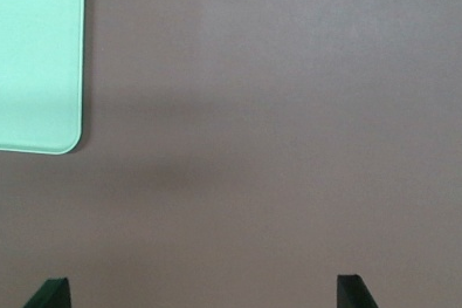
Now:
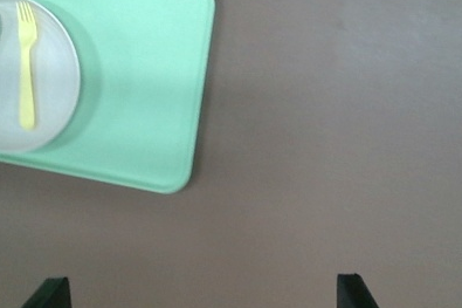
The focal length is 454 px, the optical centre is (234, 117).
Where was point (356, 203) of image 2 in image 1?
[233, 146]
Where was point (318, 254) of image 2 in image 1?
[205, 197]
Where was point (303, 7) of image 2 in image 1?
out of view
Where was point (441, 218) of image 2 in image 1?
[308, 152]
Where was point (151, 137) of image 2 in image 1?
[40, 105]
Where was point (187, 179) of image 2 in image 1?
[78, 141]
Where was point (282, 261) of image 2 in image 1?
[174, 208]
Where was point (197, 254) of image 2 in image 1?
[96, 210]
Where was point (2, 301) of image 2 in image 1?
out of view
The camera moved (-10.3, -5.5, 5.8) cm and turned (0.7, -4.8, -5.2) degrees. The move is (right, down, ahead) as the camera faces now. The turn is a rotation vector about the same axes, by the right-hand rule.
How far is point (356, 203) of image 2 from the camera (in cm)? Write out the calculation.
Same point in image 1: (233, 146)
Lens distortion: small
Without the rotation = (233, 146) rotated by (-0.7, 4.8, 5.2) degrees = (268, 153)
Shift in x = 268 - 356 = -88 px
Pixels from centre = 268 - 234 = 34 px
Depth = (focal length * move right - pixels from centre * move ahead) / shift = (454 * (-10.3) - 34 * 5.8) / (-88) = (-4676.2 - 197.2) / (-88) = -4873.4 / (-88) = 55.4 cm
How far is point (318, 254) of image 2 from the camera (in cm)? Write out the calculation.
Same point in image 1: (205, 197)
Lens distortion: small
Without the rotation = (205, 197) rotated by (-0.7, 4.8, 5.2) degrees = (236, 201)
Shift in x = 236 - 318 = -82 px
Pixels from centre = 236 - 234 = 2 px
Depth = (focal length * move right - pixels from centre * move ahead) / shift = (454 * (-10.3) - 2 * 5.8) / (-82) = (-4676.2 - 11.6) / (-82) = -4687.8 / (-82) = 57.2 cm
